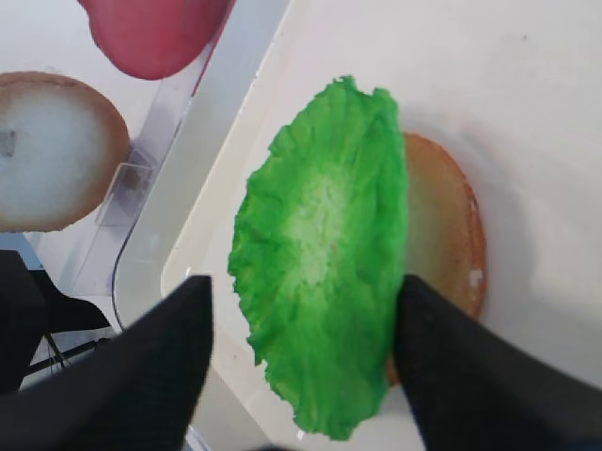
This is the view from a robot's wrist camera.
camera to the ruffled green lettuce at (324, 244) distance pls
13.1 cm
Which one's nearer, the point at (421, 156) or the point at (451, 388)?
the point at (451, 388)
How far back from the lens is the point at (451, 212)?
16.2 cm
